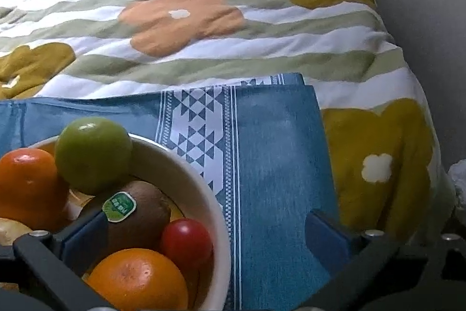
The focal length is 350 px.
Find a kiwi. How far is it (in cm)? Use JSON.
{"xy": [133, 216], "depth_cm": 20.4}
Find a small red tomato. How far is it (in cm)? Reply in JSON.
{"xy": [186, 243], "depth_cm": 19.8}
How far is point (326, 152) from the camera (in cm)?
26.8
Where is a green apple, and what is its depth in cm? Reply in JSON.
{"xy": [94, 155], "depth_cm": 21.8}
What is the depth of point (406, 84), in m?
0.54
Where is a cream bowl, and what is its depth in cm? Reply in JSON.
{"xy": [209, 204], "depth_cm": 21.6}
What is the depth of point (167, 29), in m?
0.75
